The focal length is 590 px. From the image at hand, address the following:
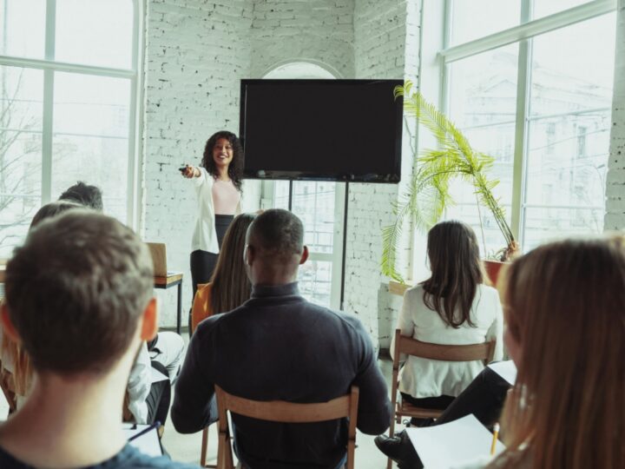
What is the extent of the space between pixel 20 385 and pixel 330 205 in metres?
4.38

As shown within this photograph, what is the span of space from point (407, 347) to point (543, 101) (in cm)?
242

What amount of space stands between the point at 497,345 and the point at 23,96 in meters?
4.73

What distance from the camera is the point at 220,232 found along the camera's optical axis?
4406 millimetres

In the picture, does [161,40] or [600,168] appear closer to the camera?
[600,168]

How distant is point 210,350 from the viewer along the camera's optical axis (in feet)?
5.43

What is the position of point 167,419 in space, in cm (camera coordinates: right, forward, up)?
(-86, 350, -110)

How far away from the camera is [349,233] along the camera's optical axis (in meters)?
5.51

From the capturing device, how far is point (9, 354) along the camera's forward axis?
1.95 m

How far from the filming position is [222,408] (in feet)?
5.38

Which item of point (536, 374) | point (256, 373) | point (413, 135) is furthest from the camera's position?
point (413, 135)

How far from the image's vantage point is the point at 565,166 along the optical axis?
3807mm

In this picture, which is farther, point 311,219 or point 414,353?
point 311,219

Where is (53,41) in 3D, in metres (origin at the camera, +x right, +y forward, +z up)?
(-2.37, 5.38, 1.77)

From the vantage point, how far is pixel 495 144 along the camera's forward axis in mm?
4438

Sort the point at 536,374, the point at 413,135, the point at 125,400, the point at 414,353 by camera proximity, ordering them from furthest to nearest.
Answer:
the point at 413,135, the point at 414,353, the point at 125,400, the point at 536,374

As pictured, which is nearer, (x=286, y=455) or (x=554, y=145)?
(x=286, y=455)

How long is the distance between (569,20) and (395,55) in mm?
1548

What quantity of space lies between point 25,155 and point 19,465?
522 centimetres

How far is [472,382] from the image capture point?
88.0 inches

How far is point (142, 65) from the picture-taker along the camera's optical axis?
5.49 meters

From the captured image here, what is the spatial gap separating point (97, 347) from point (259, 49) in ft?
17.5

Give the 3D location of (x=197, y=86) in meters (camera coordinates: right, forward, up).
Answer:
(-1.09, 5.54, 1.40)
